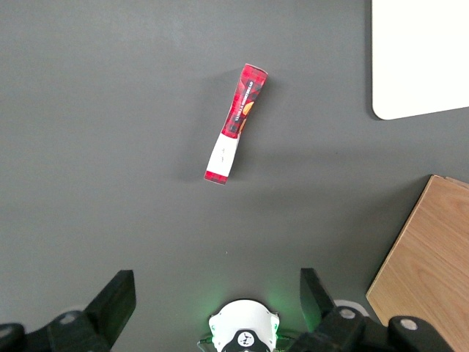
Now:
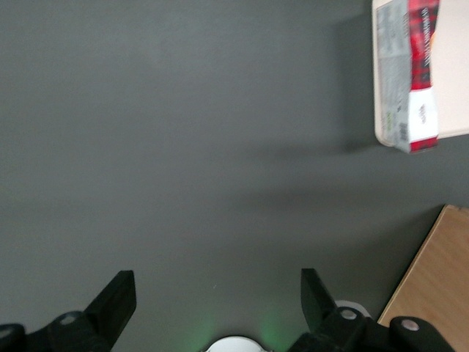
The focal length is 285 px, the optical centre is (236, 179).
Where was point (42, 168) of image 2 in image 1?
[71, 142]
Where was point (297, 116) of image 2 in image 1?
[303, 94]
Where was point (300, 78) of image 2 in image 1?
[306, 60]
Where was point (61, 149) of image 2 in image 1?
[89, 125]
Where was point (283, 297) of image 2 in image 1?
[289, 262]
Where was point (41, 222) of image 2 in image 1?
[68, 193]
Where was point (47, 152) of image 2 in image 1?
[77, 128]
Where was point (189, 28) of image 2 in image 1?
[208, 14]
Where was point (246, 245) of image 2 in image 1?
[256, 213]
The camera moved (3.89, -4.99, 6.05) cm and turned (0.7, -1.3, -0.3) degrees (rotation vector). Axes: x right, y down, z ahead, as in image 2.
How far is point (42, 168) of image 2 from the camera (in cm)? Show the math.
Same point in image 1: (71, 142)
Lens distortion: small
Corrected for the turn = (71, 142) rotated by (-0.7, 1.3, 0.3) degrees = (80, 145)
Parallax in x = 80 - 42 = 38 px
Pixels from centre = 80 - 236 = -156 px
Depth = (focal length * move right - pixels from centre * move ahead) / parallax = (285 * 3.89 - (-156) * 6.05) / 38 = (1108.65 - (-943.8)) / 38 = 2052.45 / 38 = 54.0 cm
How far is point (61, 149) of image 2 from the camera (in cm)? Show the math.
Same point in image 1: (89, 125)
Lens distortion: small
Corrected for the turn = (89, 125) rotated by (-0.7, 1.3, 0.3) degrees = (98, 128)
Parallax in x = 98 - 61 = 37 px
Pixels from centre = 98 - 236 = -138 px
Depth = (focal length * move right - pixels from centre * move ahead) / parallax = (285 * 3.89 - (-138) * 6.05) / 37 = (1108.65 - (-834.9)) / 37 = 1943.55 / 37 = 52.5 cm
